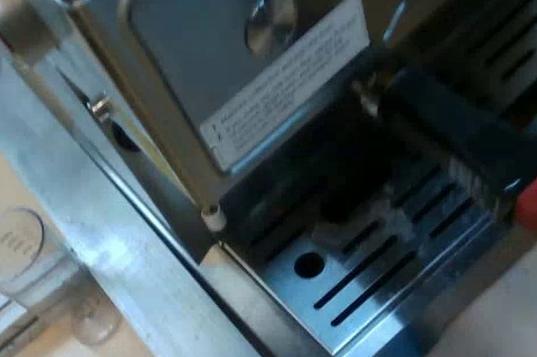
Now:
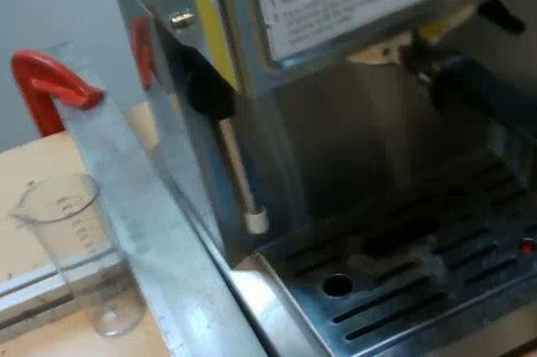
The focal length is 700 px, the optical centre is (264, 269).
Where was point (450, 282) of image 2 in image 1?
[417, 237]
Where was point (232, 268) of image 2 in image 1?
[199, 262]
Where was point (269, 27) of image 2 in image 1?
[214, 147]
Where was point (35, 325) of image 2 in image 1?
[16, 348]
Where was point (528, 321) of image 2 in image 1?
[497, 259]
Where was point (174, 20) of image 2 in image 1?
[95, 108]
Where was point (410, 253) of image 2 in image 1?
[372, 211]
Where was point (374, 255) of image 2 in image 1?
[337, 222]
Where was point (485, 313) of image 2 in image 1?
[457, 267]
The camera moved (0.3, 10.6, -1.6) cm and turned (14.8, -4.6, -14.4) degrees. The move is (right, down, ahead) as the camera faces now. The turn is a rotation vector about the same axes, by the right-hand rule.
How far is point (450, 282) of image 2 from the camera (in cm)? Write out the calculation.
Match in image 1: (417, 237)
Lens distortion: small
Without the rotation = (417, 237) rotated by (-14.8, 4.6, 14.4) degrees = (462, 469)
Disparity in y = 469 - 282 = 187 px
Pixels from centre = 469 - 269 = 200 px
Depth = (focal length * move down - pixels from centre * move ahead) / disparity = (700 * 10.6 - 200 * (-1.6)) / 187 = (7420 - (-320)) / 187 = 7740 / 187 = 41.4 cm
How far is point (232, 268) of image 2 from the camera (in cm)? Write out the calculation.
Match in image 1: (199, 262)
Lens distortion: small
Without the rotation = (199, 262) rotated by (-14.8, 4.6, 14.4) degrees = (235, 435)
Disparity in y = 435 - 268 = 167 px
Pixels from centre = 435 - 269 = 166 px
Depth = (focal length * move down - pixels from centre * move ahead) / disparity = (700 * 10.6 - 166 * (-1.6)) / 167 = (7420 - (-265.6)) / 167 = 7685.6 / 167 = 46.0 cm
